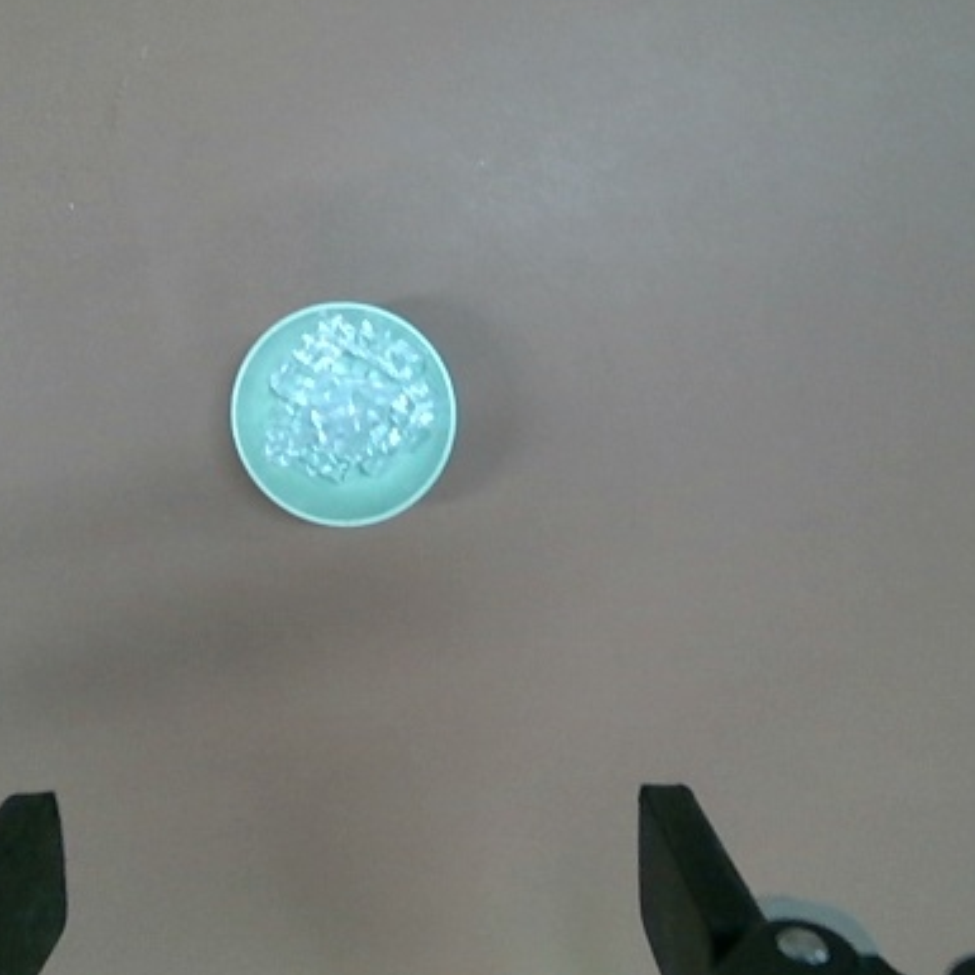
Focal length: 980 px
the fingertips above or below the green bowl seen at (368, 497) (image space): below
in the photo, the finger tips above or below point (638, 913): above
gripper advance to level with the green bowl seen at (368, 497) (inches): 17.5
